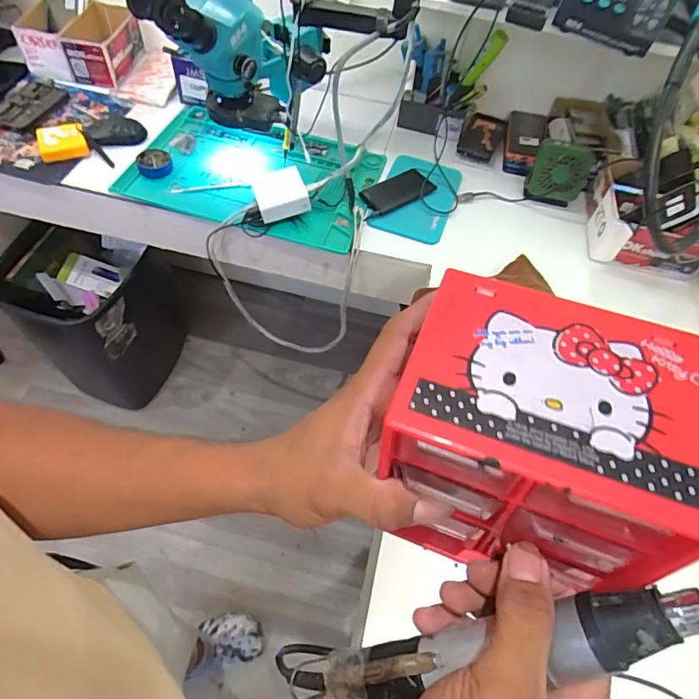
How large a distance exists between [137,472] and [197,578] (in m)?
1.10

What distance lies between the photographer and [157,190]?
32.94 inches

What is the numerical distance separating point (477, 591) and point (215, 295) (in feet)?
5.42

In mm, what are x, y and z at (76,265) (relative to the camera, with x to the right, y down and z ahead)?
(-672, -208, 1177)

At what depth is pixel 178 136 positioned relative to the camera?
3.061 ft

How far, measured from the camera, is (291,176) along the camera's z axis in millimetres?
832

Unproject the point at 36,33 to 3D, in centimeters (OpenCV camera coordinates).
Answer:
(-58.2, -58.8, 89.0)

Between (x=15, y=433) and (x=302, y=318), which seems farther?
(x=302, y=318)

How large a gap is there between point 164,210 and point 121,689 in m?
0.74

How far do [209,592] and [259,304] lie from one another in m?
0.98

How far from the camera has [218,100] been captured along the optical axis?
0.78m

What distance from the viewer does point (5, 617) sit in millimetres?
200

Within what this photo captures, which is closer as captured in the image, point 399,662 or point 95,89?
point 399,662

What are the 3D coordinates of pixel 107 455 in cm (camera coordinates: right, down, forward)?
(-15.3, 6.8, 30.2)

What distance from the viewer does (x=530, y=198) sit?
88.9cm

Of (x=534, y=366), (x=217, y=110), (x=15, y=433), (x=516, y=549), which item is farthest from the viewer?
(x=217, y=110)

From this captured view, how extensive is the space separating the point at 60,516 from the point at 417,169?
2.712 feet

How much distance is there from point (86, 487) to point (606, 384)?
0.967ft

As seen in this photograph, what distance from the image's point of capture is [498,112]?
100.8cm

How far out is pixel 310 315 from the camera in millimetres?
1807

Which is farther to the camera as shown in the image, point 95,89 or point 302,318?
point 302,318

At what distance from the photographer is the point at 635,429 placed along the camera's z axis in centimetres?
18.2

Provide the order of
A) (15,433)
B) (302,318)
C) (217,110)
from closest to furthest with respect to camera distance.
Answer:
(15,433) < (217,110) < (302,318)
